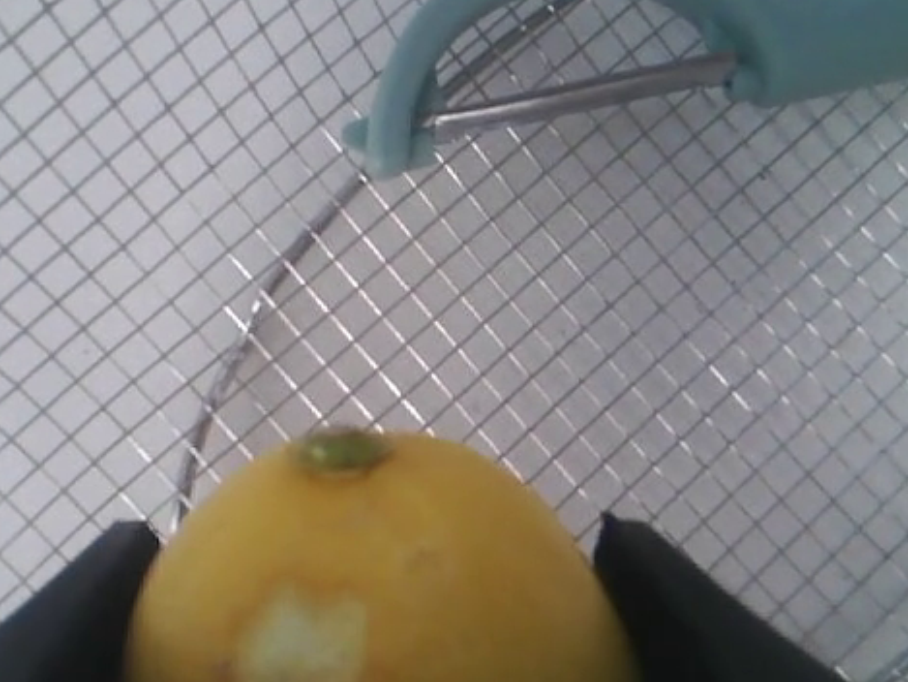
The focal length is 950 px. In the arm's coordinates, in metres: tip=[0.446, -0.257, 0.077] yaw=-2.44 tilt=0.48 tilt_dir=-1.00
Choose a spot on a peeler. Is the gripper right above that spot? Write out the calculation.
Peeler: pixel (901, 20)
Spot straight below the gripper: (380, 588)
Error right in the picture ≈ 0.086 m
Error up in the picture ≈ 0.087 m
Picture right, in the arm's axes = (cos(yaw), sin(yaw)) = (cos(-2.44), sin(-2.44)) = (-0.764, -0.645)
Picture up, in the arm's axes = (-sin(yaw), cos(yaw)) = (0.645, -0.764)
Move = error right · picture right + error up · picture up = 0.086 · (-0.764, -0.645) + 0.087 · (0.645, -0.764) = (-0.010, -0.122) m
Goal = tip + move = (0.446, -0.257) + (-0.010, -0.122) = (0.436, -0.379) m
Length of the move = √((-0.010)² + (-0.122)²) = 0.122 m
Lined up (within 0.02 m)? 0.122 ≥ 0.02, so no
